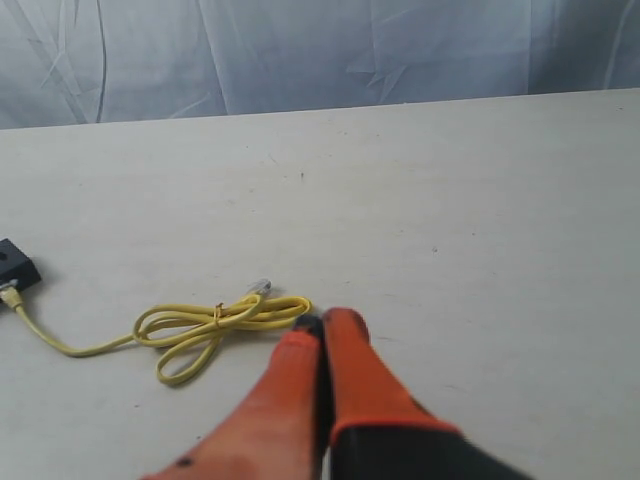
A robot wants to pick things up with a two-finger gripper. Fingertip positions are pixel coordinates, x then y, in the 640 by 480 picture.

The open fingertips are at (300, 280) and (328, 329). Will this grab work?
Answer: No

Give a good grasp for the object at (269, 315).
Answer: [[207, 301], [233, 361]]

